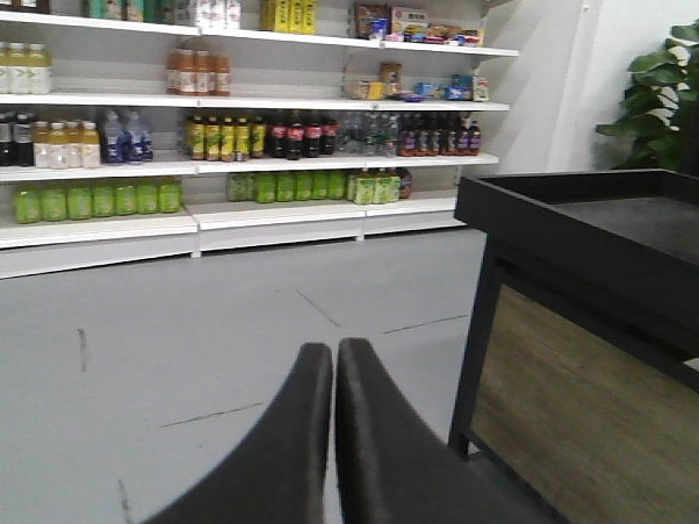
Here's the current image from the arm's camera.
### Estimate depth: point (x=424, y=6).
322.5 cm

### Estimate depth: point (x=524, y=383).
130.6 cm

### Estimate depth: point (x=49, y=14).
226.9 cm

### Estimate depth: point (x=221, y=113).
283.9 cm

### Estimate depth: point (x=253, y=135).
284.0 cm

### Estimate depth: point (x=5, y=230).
240.9 cm

